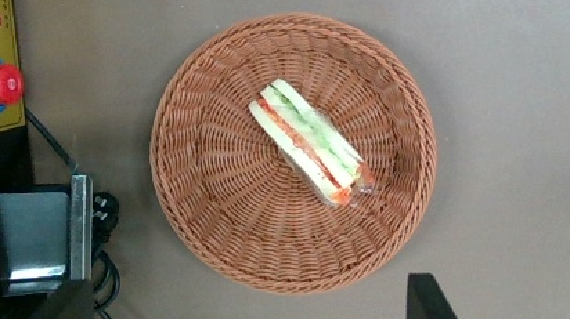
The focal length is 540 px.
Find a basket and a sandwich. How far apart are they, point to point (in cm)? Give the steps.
Basket: pixel (213, 217), depth: about 59.1 cm
Sandwich: pixel (309, 142), depth: about 50.1 cm
Gap across the image: about 14.1 cm
Depth gap = 59.1 - 50.1 = 9.0 cm
Distance = sqrt(gap across the image^2 + depth gap^2) = sqrt(14.1^2 + 9.0^2) = 16.7 cm
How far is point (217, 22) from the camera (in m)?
0.589
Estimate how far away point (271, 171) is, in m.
0.593
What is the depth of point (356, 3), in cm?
58.3
